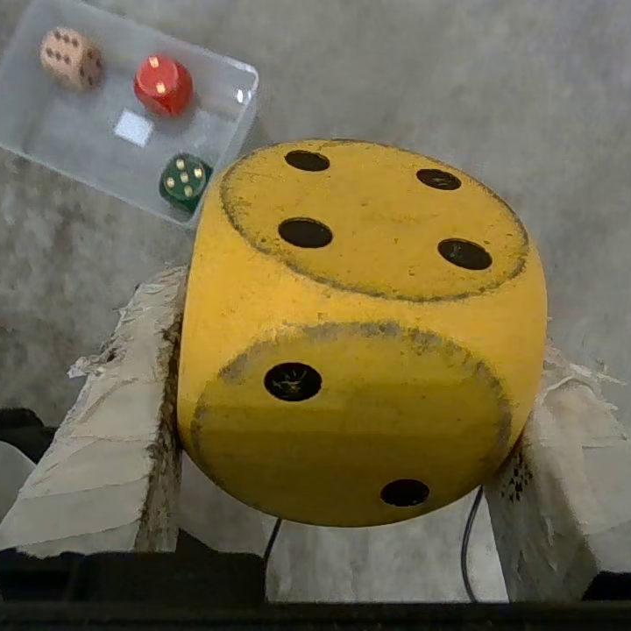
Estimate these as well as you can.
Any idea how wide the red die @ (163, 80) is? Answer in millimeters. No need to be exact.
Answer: 62 mm or so.
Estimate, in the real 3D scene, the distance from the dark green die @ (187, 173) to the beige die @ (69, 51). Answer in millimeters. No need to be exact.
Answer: Close to 201 mm.
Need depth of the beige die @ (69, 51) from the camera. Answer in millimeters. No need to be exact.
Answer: 626 mm.
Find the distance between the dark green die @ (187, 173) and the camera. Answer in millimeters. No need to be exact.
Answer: Looks like 601 mm.
